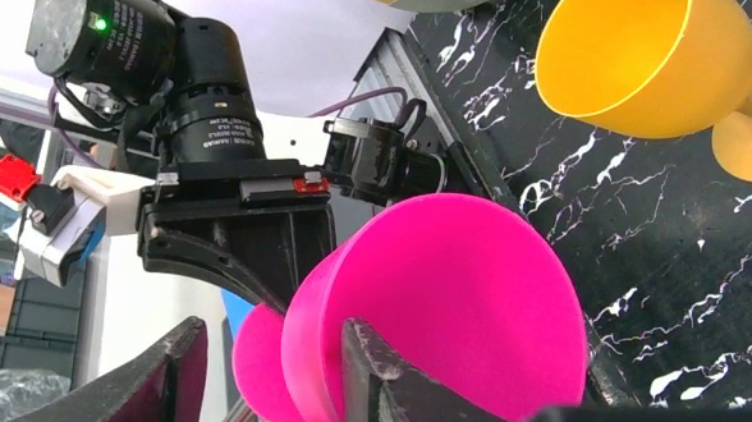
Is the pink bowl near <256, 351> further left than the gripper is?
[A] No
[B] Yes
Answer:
[B] Yes
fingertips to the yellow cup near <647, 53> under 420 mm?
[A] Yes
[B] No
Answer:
[A] Yes
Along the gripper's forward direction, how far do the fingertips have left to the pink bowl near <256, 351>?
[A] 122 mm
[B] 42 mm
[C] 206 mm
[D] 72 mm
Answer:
[D] 72 mm
